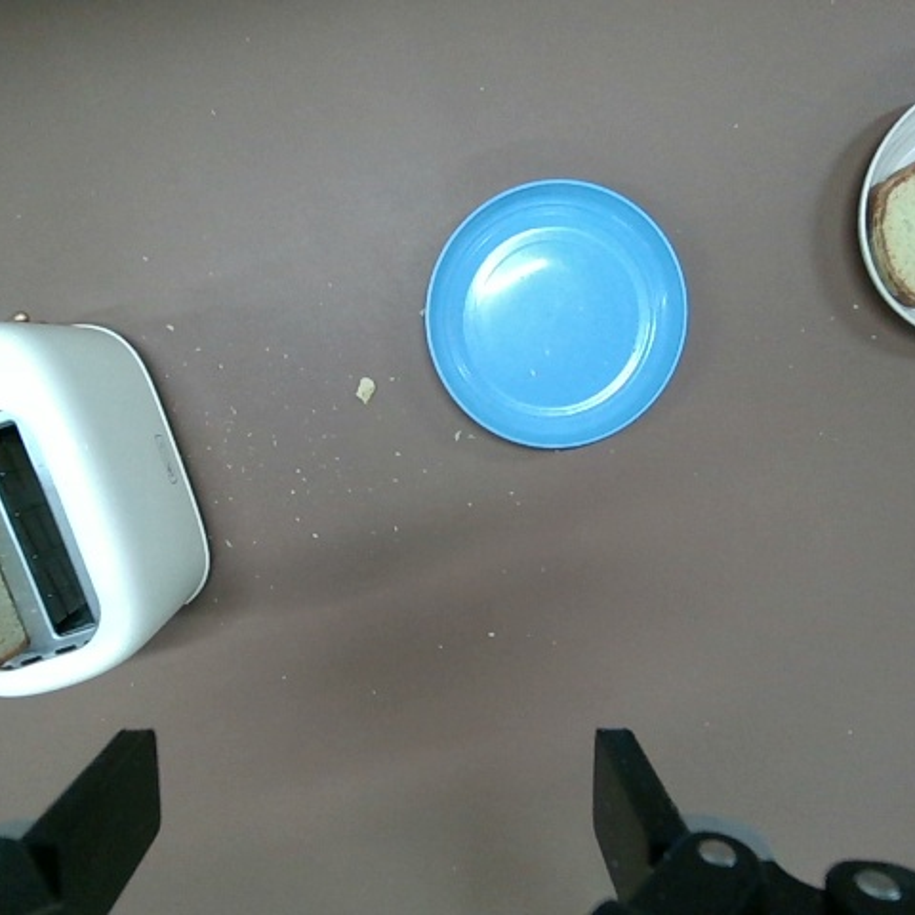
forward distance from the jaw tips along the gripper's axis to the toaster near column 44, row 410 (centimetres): 26.1
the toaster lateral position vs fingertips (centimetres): 20.7 to the left
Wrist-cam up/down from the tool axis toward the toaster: up
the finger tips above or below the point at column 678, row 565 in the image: below
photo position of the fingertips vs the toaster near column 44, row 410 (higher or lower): lower
